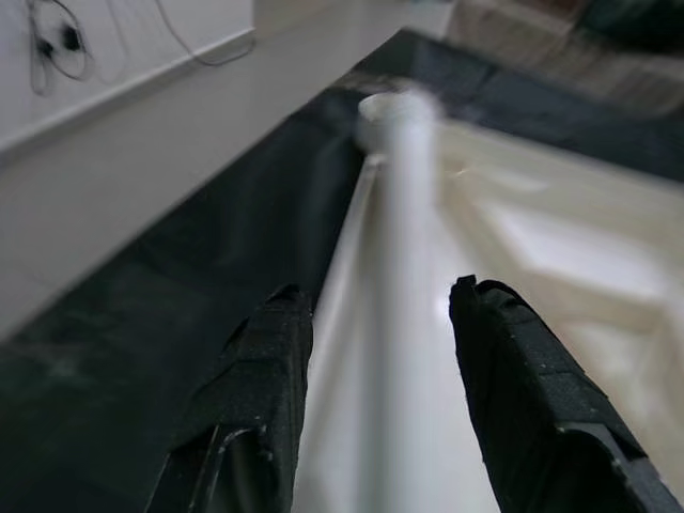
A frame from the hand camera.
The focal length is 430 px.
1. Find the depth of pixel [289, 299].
3.5 in.
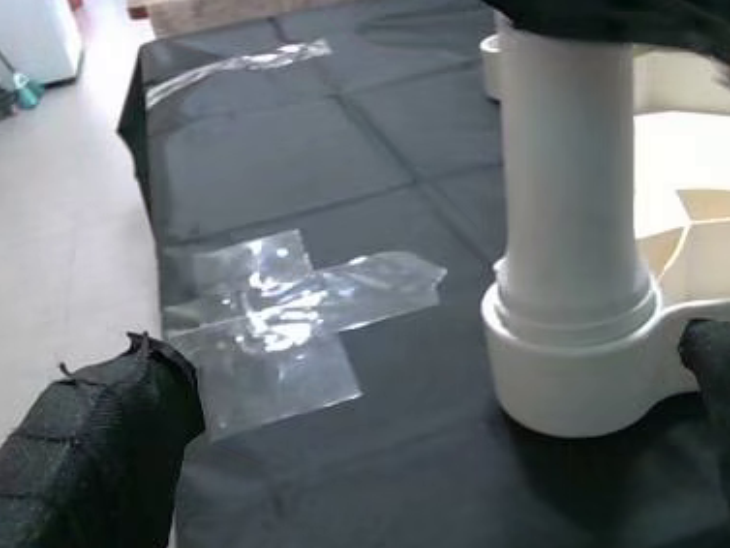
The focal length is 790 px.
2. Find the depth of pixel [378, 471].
10.5 in.
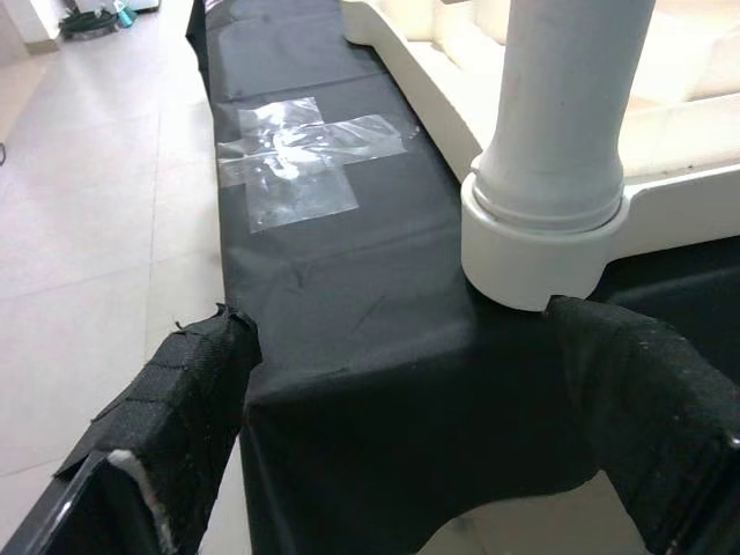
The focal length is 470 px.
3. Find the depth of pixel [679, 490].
2.6 in.
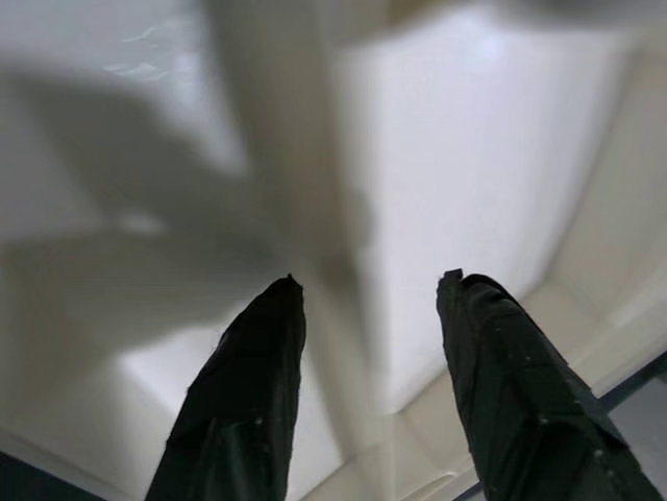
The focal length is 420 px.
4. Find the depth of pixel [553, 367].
2.5 in.
